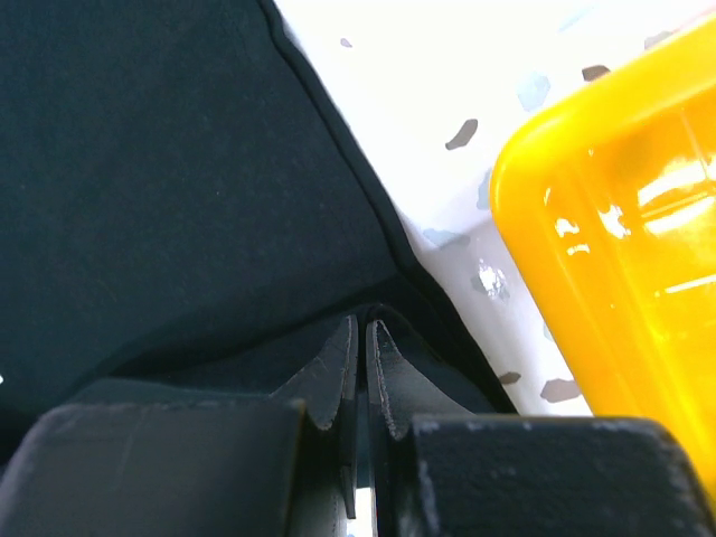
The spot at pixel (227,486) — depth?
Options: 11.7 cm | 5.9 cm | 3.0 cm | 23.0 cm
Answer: 3.0 cm
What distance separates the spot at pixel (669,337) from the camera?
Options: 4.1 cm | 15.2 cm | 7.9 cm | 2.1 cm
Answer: 15.2 cm
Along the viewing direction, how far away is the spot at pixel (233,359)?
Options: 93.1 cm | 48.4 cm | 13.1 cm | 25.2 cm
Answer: 25.2 cm
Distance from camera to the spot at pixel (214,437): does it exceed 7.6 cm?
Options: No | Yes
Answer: No
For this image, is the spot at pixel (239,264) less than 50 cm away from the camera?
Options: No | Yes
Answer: Yes
